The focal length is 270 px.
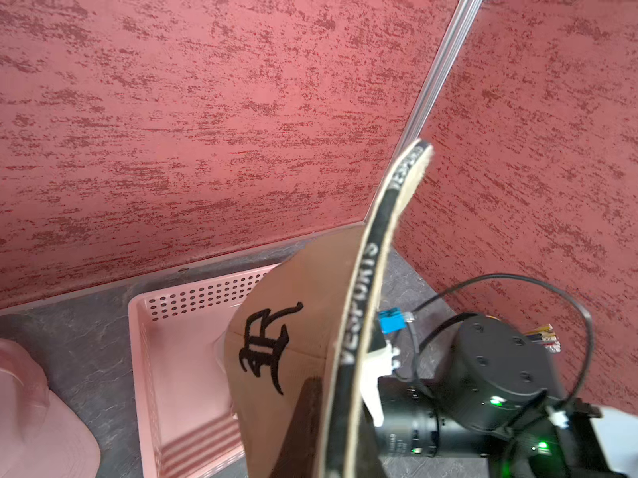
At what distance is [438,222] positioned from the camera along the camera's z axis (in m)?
0.76

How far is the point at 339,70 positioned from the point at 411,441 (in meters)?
0.56

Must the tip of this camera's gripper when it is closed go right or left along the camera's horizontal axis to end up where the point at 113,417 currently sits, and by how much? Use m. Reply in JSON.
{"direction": "left", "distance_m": 0.287}

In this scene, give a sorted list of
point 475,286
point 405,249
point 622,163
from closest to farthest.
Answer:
1. point 622,163
2. point 475,286
3. point 405,249

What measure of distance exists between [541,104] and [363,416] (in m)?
0.71

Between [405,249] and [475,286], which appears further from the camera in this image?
[405,249]

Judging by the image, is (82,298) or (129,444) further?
(82,298)

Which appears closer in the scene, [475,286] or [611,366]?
[611,366]

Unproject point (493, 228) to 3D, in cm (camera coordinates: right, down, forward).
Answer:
(43.3, -2.4, 64.9)

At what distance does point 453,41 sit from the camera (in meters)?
0.63

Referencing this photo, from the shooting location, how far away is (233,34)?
392 millimetres

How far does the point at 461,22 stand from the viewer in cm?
60.4

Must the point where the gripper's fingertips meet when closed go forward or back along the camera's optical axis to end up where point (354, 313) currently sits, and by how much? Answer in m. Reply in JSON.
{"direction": "back", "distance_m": 0.029}

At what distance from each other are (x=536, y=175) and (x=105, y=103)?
78.0 cm

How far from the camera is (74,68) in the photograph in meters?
0.33

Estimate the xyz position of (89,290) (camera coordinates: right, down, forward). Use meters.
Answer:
(-0.420, 0.090, 0.509)

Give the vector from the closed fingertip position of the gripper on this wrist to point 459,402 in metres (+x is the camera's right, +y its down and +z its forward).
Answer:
(0.107, 0.070, 0.111)

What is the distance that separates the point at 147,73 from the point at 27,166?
0.19 metres

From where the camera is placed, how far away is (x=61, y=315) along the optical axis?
45.7cm

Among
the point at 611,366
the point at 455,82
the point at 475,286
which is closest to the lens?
the point at 611,366

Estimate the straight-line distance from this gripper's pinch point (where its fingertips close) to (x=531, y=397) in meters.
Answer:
0.18

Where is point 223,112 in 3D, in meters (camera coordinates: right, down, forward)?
(-0.160, -0.199, 0.456)

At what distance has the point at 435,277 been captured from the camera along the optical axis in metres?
0.80

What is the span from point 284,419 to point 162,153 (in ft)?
1.50

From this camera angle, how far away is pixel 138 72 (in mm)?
363

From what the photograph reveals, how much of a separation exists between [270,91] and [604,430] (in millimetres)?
560

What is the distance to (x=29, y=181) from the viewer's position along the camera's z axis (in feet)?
1.23
